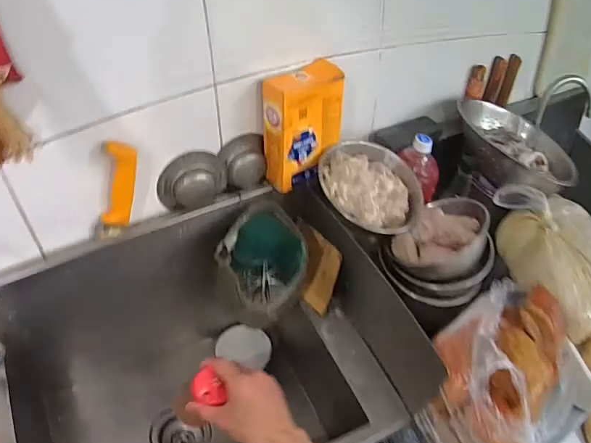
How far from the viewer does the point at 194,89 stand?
564 mm

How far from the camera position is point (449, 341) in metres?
0.58

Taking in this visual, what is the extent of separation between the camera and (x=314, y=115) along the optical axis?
0.65 meters

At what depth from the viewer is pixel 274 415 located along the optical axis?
466 millimetres

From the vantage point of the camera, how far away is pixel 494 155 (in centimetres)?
72.6

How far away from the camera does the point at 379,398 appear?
62.2cm

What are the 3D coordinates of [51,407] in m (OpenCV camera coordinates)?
(-0.463, 0.369, 0.734)

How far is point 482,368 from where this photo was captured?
0.50m

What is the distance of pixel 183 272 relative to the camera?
74.3cm

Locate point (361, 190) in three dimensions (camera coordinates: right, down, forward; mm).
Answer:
(100, -47, 667)

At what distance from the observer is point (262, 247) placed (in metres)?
0.67
